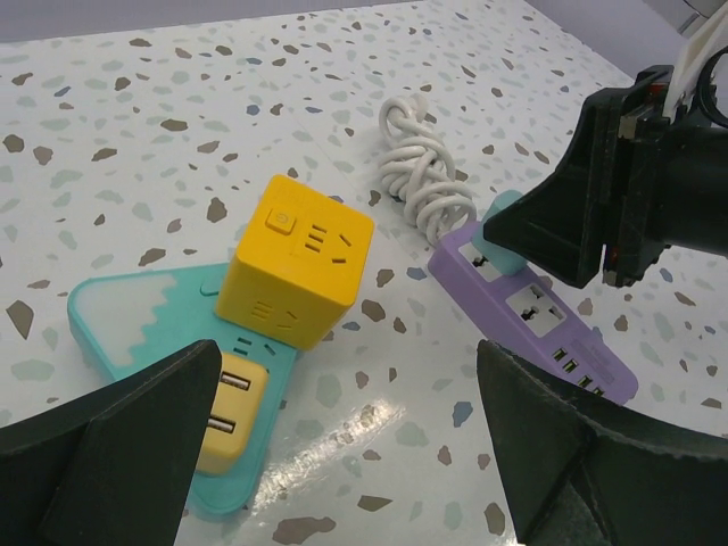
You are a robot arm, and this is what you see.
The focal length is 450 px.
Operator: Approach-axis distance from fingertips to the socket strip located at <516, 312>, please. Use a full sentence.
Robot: The remaining forward travel before the fingers are even with the socket strip located at <516, 312> is 9.5cm.
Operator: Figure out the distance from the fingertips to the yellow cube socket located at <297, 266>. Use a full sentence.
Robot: Distance from the claw tips to the yellow cube socket located at <297, 266> is estimated at 6.6cm.
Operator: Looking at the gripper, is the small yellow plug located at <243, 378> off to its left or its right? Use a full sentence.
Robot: To reach the small yellow plug located at <243, 378>, the hand has to go left.
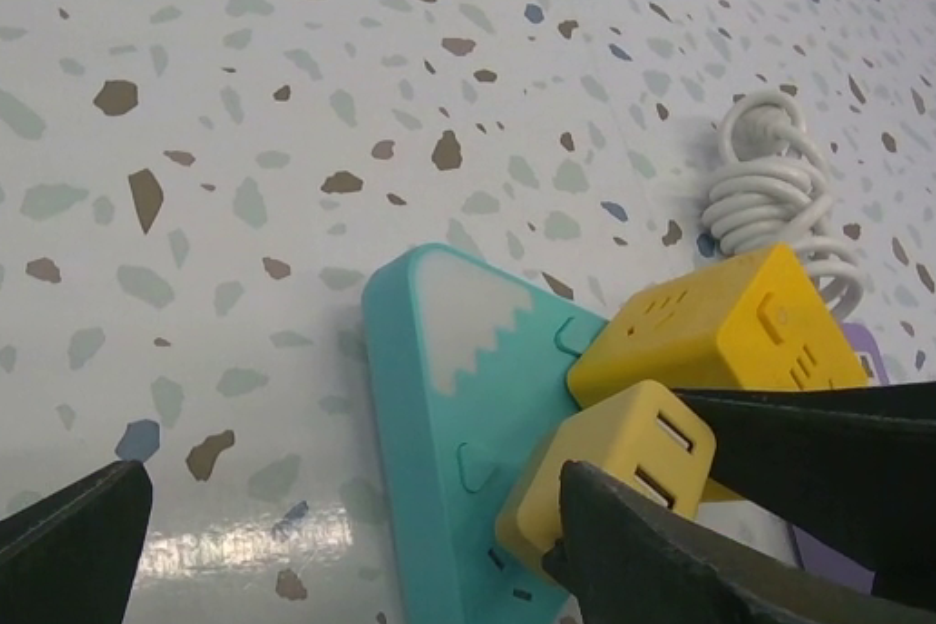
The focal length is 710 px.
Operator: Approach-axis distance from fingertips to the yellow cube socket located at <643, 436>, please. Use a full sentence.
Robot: The remaining forward travel before the fingers are even with the yellow cube socket located at <643, 436> is 1.3cm.
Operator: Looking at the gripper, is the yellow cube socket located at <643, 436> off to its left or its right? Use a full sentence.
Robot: To reach the yellow cube socket located at <643, 436>, the hand has to go right.
